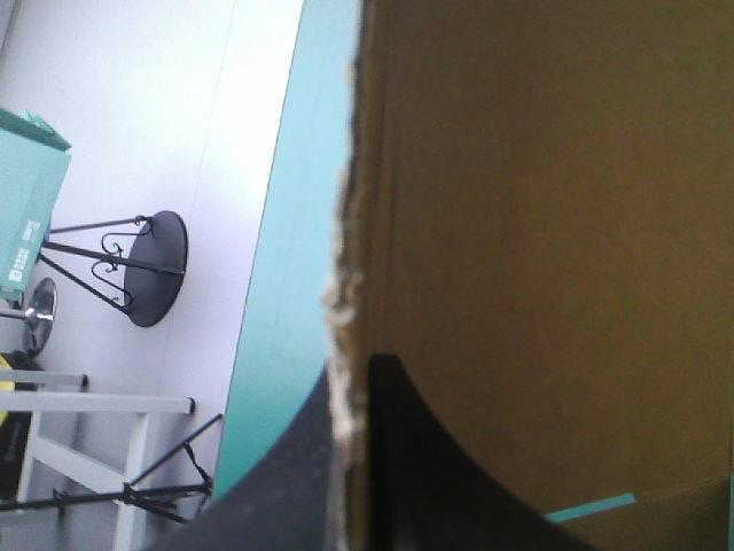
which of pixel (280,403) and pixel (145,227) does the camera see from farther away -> Pixel (145,227).
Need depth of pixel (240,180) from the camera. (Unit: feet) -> 6.7 feet.
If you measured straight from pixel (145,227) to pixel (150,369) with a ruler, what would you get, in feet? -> 1.9 feet.
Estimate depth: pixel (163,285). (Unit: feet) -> 7.2 feet.
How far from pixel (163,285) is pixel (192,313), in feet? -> 0.7 feet.
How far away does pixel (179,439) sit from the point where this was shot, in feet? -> 6.5 feet.
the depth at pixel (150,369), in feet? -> 7.2 feet.
